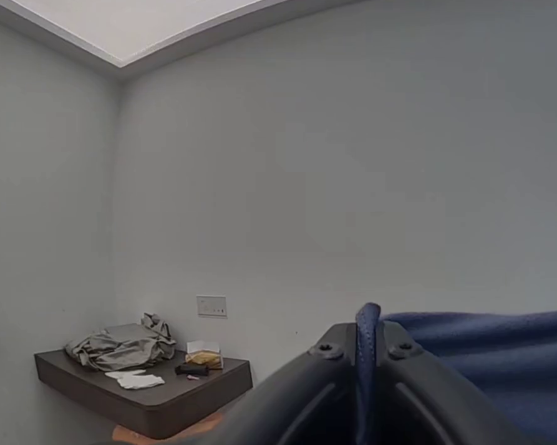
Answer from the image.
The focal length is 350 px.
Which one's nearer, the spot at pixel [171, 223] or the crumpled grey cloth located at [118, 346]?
The crumpled grey cloth located at [118, 346], it seems.
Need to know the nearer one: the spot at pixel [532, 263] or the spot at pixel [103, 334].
The spot at pixel [532, 263] is closest.
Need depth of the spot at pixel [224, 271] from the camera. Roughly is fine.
About 1.7 metres from the camera.
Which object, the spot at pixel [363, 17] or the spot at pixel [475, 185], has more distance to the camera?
The spot at pixel [363, 17] is farther.
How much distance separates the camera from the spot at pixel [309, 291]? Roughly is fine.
1.5 metres, roughly.
